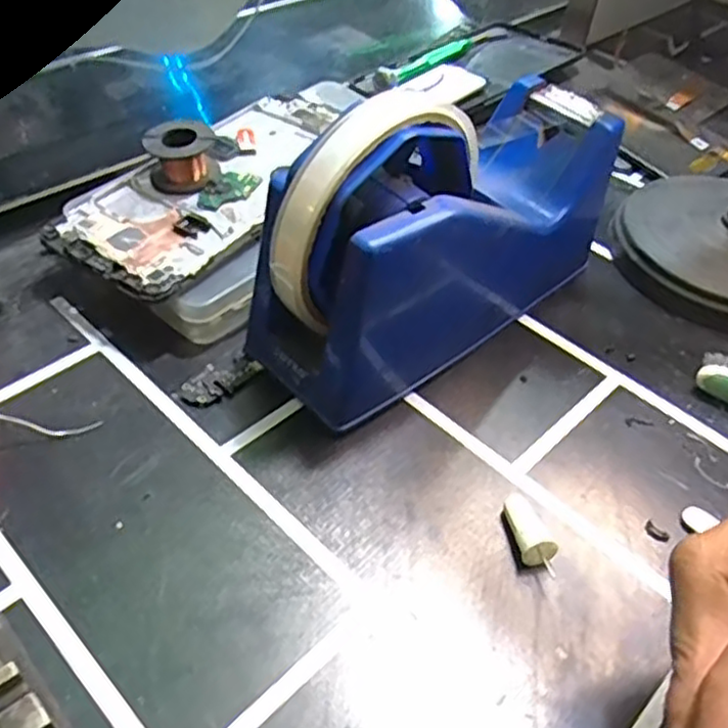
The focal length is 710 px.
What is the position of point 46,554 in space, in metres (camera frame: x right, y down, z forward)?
(-0.098, 0.059, 0.219)

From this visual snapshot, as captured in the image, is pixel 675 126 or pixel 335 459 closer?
pixel 335 459

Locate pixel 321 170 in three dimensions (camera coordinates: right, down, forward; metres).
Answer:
(-0.012, -0.057, 0.210)

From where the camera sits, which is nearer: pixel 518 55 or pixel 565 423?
pixel 565 423

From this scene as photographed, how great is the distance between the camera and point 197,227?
294mm

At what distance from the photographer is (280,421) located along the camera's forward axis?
0.860 feet

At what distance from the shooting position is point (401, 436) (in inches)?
10.29

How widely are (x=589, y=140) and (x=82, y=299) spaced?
218mm

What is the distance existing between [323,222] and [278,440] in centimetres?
8.3

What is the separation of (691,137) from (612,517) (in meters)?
0.278

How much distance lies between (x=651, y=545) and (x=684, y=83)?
1.190 ft

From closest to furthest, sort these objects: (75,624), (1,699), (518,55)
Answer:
(1,699), (75,624), (518,55)

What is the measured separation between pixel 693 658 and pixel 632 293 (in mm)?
202

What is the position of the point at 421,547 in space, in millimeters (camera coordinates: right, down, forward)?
(19, 59, 229)

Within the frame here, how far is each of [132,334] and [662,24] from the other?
0.470 m

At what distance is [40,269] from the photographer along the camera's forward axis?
314 mm

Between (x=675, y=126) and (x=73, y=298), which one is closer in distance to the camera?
(x=73, y=298)

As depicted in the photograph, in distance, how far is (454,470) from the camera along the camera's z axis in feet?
0.824

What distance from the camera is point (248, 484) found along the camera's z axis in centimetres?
24.2

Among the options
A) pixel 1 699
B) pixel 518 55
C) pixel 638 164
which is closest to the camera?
pixel 1 699

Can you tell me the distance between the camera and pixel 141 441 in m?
0.252

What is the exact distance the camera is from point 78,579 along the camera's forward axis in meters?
0.214

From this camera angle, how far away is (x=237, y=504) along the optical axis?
236 millimetres
